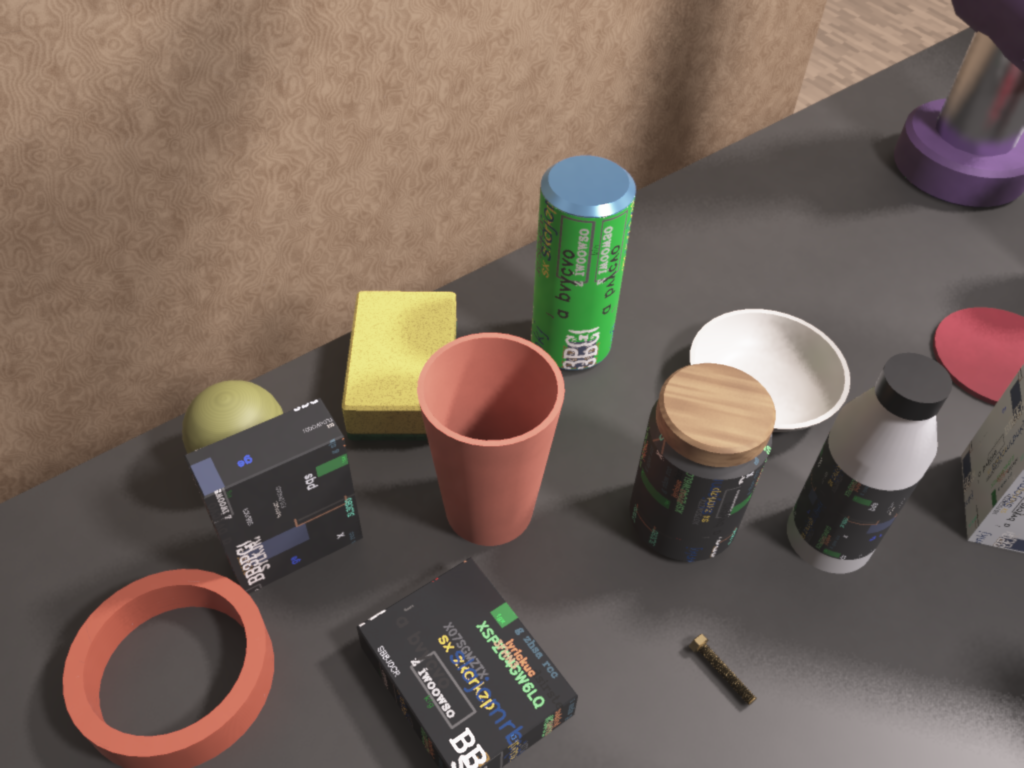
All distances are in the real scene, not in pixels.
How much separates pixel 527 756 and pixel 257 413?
0.748ft

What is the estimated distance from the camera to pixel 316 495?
0.462 m

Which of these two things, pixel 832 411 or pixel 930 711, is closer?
pixel 930 711

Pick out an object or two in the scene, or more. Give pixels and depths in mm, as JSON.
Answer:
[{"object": "can", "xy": [580, 258], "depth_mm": 520}, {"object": "bowl", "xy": [779, 362], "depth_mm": 602}]

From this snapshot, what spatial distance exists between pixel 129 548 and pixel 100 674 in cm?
7.3

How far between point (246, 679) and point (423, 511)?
13.5 cm

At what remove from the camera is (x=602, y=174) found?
51.4 centimetres

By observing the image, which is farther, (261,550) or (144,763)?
(261,550)

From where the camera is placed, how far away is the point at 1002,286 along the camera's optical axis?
0.660 m

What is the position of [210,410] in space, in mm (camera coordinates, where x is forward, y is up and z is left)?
(500, -14, 163)

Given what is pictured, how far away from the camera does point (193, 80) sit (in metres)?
0.740

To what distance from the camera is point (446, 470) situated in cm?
45.9

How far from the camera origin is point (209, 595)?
18.58 inches

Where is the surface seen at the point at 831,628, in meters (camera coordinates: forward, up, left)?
(0.487, -0.129, -0.169)

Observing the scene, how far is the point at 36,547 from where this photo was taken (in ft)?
1.658

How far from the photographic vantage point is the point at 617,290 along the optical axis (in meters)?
0.557

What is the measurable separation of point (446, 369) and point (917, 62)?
2.065 ft

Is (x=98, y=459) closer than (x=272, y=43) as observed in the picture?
Yes
